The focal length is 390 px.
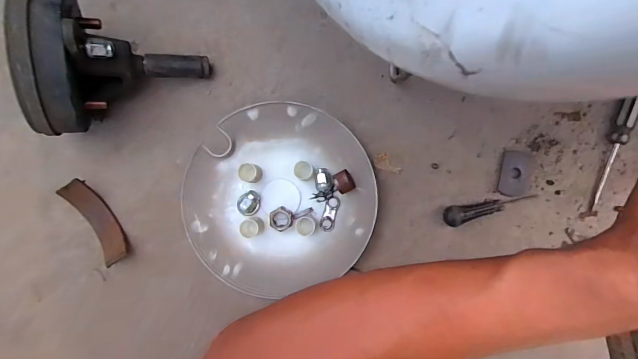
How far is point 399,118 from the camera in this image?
52.3 cm

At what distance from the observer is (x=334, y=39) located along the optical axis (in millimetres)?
519

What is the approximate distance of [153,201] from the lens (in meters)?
0.549

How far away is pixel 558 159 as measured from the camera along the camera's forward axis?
51.5cm

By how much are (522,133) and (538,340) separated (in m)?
0.364

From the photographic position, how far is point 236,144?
52.0 cm

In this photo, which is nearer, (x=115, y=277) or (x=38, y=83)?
(x=38, y=83)

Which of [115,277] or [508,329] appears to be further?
[115,277]

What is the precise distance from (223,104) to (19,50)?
9.03 inches

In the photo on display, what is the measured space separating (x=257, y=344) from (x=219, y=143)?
0.319 metres

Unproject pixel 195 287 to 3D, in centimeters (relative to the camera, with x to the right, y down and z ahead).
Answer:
(-17.2, 15.0, 54.1)

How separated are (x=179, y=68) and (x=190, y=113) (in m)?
0.063

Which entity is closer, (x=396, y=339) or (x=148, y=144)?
(x=396, y=339)

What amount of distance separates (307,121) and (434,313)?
0.343 metres

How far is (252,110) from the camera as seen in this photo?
0.519 meters

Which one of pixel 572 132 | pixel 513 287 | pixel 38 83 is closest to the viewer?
pixel 513 287

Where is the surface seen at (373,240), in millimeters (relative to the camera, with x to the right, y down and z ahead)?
(71, 80, 512)

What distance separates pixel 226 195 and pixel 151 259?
144mm

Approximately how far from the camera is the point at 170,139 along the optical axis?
54.1 cm

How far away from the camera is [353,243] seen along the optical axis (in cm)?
50.8

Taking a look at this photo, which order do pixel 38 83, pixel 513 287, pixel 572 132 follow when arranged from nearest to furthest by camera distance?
pixel 513 287 → pixel 38 83 → pixel 572 132

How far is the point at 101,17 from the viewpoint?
0.543 metres

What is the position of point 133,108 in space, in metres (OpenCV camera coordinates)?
(-0.247, -0.095, 0.519)
